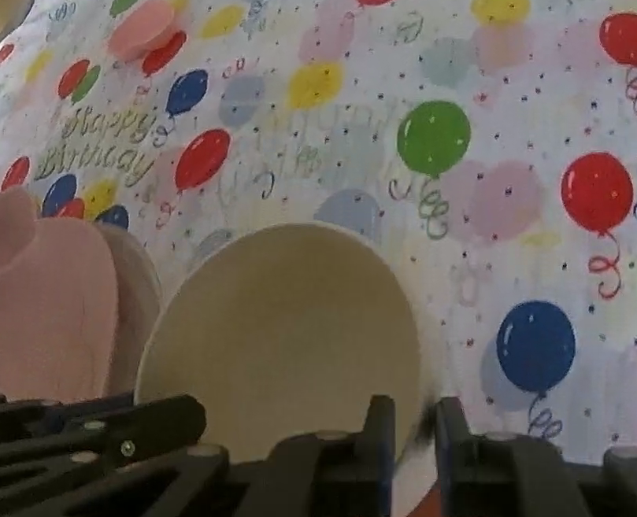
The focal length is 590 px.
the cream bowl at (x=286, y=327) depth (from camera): 0.20 m
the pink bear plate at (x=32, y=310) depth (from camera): 0.38 m
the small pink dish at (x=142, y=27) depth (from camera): 0.50 m
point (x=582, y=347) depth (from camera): 0.26 m
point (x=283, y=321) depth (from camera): 0.20 m
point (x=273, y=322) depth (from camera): 0.20 m
